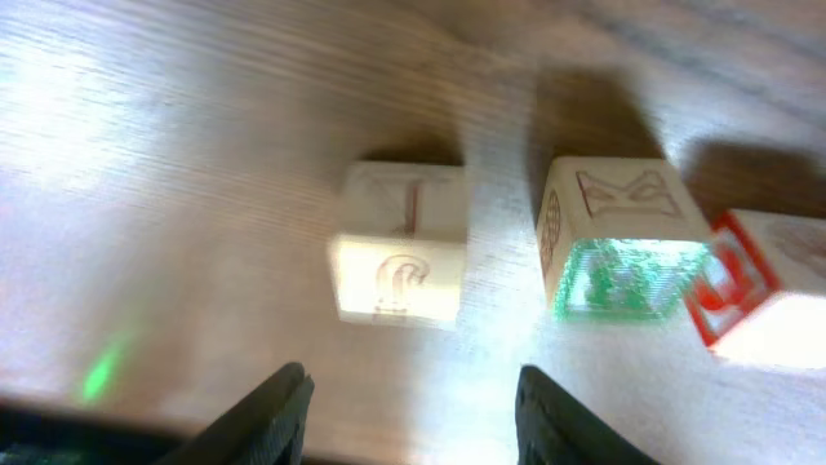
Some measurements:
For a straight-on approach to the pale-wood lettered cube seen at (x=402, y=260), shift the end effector 0.1 inches left and 1.0 inches up.
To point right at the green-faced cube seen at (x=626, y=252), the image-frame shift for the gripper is up.
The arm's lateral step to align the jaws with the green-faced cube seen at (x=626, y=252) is 1.7 inches right.
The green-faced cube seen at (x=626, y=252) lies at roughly 3.3 inches from the camera.
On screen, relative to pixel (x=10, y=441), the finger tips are higher.
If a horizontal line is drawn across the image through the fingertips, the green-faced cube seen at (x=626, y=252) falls above it.
